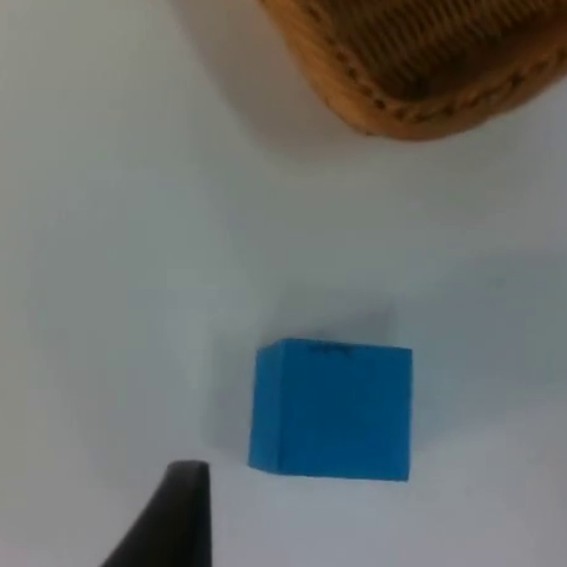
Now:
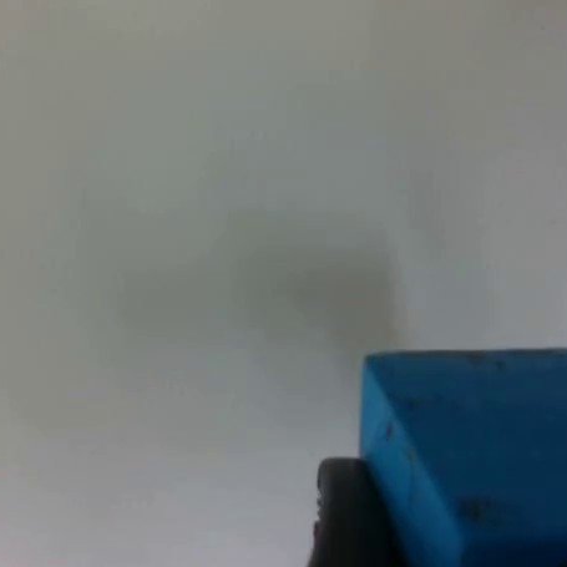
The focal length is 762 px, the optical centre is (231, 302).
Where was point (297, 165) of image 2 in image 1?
[285, 288]
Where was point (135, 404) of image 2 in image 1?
[210, 409]
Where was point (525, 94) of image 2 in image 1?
[395, 252]
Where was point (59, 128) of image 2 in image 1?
[173, 274]
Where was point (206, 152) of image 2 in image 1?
[241, 283]
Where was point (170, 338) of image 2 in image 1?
[227, 374]
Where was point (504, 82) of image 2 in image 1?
[383, 247]
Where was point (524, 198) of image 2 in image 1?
[404, 302]
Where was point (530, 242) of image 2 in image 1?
[411, 325]
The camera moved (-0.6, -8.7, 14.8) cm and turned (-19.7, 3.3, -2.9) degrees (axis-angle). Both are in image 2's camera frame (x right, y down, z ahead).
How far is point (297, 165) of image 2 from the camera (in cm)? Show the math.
In image 1: (285, 288)
Lens distortion: small
With the camera's turn undone = (285, 288) rotated by (19.7, -3.3, 2.9) degrees = (250, 16)
Parallax in y = 16 - 165 = -149 px
Pixels from centre = 16 - 302 = -286 px
Depth = (focal length * move down - pixels from centre * move ahead) / parallax = (762 * (-8.7) - (-286) * 14.8) / (-149) = (-6629.4 - (-4232.8)) / (-149) = -2396.6 / (-149) = 16.1 cm
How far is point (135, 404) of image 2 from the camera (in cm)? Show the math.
In image 1: (210, 409)
Lens distortion: small
With the camera's turn undone = (210, 409) rotated by (19.7, -3.3, 2.9) degrees = (166, 142)
Parallax in y = 142 - 404 = -262 px
Pixels from centre = 142 - 302 = -160 px
Depth = (focal length * move down - pixels from centre * move ahead) / parallax = (762 * (-8.7) - (-160) * 14.8) / (-262) = (-6629.4 - (-2368)) / (-262) = -4261.4 / (-262) = 16.3 cm
